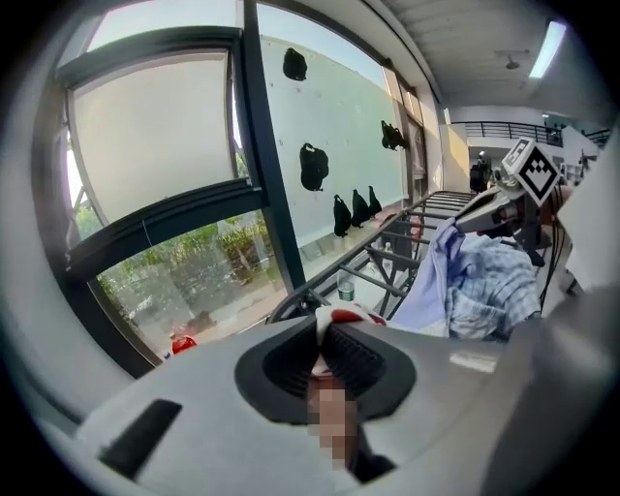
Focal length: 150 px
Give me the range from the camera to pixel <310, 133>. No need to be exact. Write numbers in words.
twenty-six inches
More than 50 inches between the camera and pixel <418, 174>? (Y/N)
Y
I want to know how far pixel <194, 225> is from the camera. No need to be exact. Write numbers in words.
sixteen inches
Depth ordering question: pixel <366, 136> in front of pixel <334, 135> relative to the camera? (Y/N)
N
